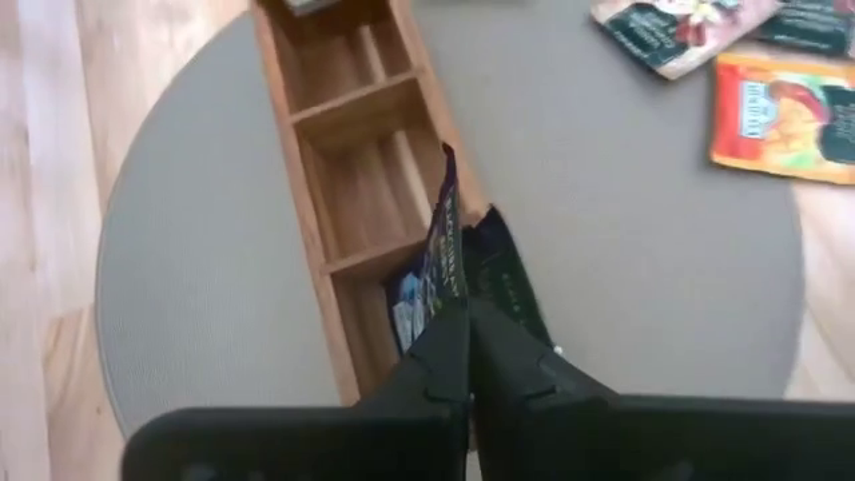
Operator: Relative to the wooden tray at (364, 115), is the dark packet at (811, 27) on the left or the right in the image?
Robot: Right
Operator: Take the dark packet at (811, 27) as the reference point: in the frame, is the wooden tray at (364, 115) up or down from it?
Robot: Down
